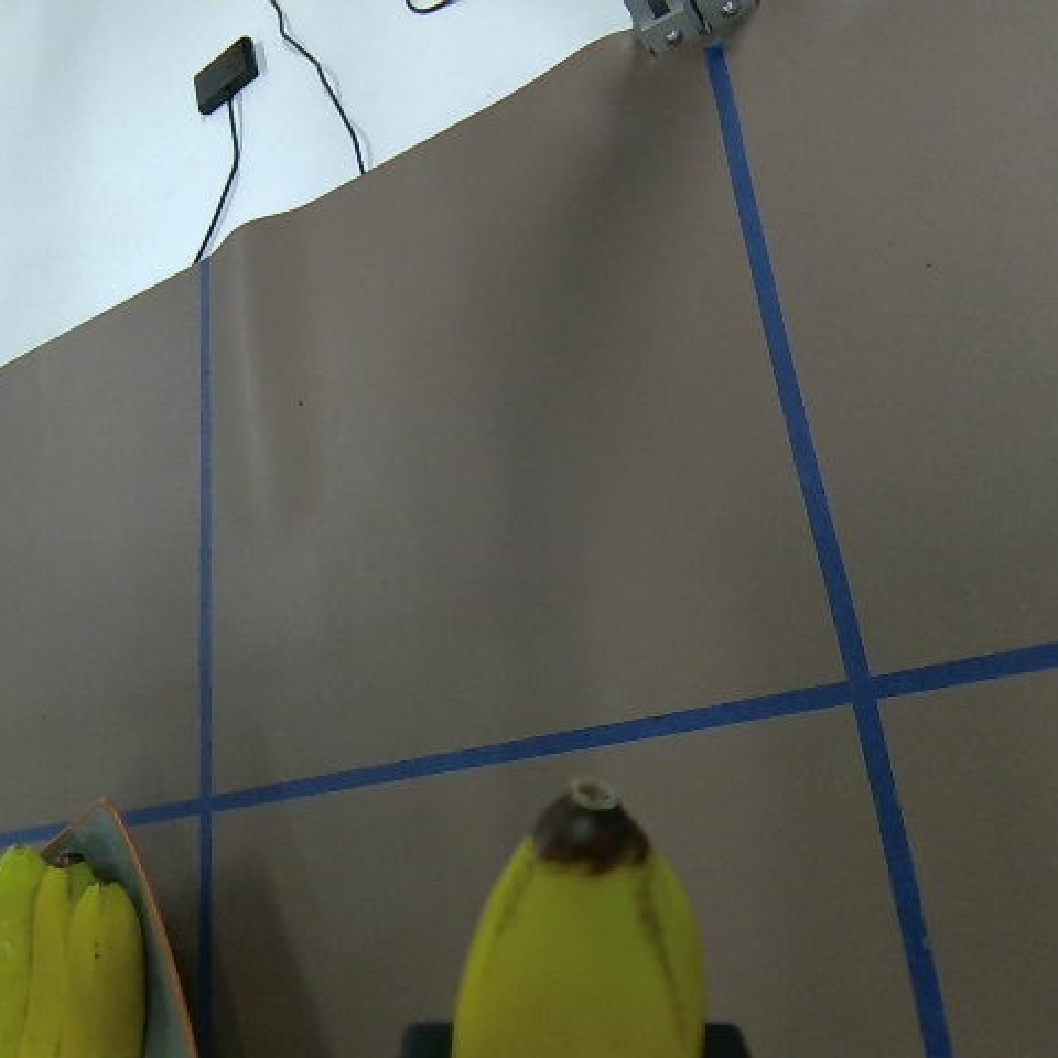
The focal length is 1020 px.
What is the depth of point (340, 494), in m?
0.64
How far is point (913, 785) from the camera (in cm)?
42.3
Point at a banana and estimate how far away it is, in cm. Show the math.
Location: (583, 964)
Edges: (481, 919), (693, 919)
Apparent size = 693 - 481 = 212 px
Real size ≈ 2.8 cm
Depth = focal length * real size / apparent size = 1020 * 2.8 / 212 = 13.5 cm
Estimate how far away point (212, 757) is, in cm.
64.2
